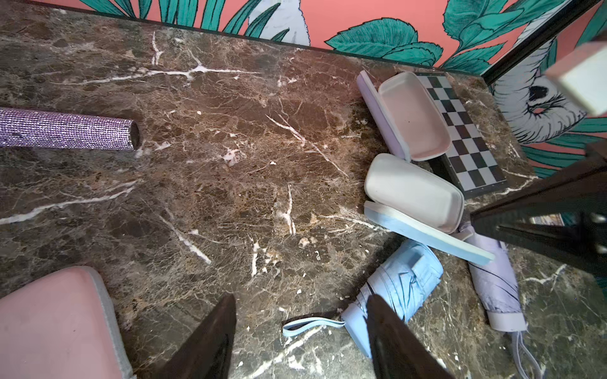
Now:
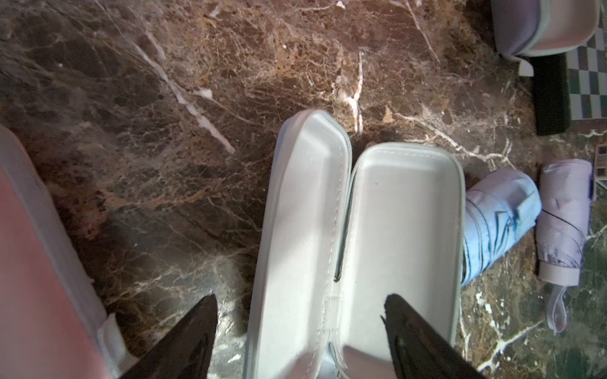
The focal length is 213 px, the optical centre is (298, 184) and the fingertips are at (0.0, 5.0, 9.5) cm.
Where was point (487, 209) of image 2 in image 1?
[392, 272]
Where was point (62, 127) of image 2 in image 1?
[121, 266]
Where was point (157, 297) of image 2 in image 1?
[161, 366]
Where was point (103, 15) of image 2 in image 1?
[145, 205]
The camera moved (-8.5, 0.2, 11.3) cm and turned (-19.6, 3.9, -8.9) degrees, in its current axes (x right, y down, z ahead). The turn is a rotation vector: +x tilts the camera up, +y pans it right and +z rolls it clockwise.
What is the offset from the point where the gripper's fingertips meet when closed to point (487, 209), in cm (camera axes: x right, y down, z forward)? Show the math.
Same point in image 1: (392, 272)
Lens distortion: small
Corrected for the turn = (392, 272) rotated by (19.6, -3.9, 8.9) degrees = (360, 204)
Parallax in x = 360 - 487 = -127 px
Pixels from centre = 360 - 298 = 62 px
Depth = (focal length · move right - pixels from centre · move ahead) / parallax = (213 · (-8.5) - 62 · 11.3) / (-127) = (-1810.5 - 700.6) / (-127) = -2511.1 / (-127) = 19.8 cm
Right of the camera = (x - centre x) · depth / focal length = (487 - 298) · 19.8 / 213 = 17.6 cm
Down from the camera = (y - centre y) · depth / focal length = (209 - 184) · 19.8 / 213 = 2.3 cm
Offset = (right, down, depth) - fingertips = (17.6, 2.3, 19.8) - (0.0, 5.0, 9.5) = (17.6, -2.7, 10.3) cm
Between the fingers? no
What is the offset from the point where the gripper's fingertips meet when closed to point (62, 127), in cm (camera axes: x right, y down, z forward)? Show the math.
Same point in image 1: (121, 266)
Lens distortion: small
Corrected for the turn = (121, 266) rotated by (19.6, -3.9, 8.9) degrees = (99, 163)
Parallax in x = 99 - 62 = 37 px
Pixels from centre = 99 - 298 = -199 px
Depth = (focal length · move right - pixels from centre · move ahead) / parallax = (213 · (-8.5) - (-199) · 11.3) / 37 = (-1810.5 - (-2248.7)) / 37 = 438.2 / 37 = 11.8 cm
Right of the camera ≈ -13.1 cm
Down from the camera ≈ -2.9 cm
Offset = (right, down, depth) - fingertips = (-13.1, -2.9, 11.8) - (0.0, 5.0, 9.5) = (-13.1, -7.9, 2.3) cm
Between the fingers? no
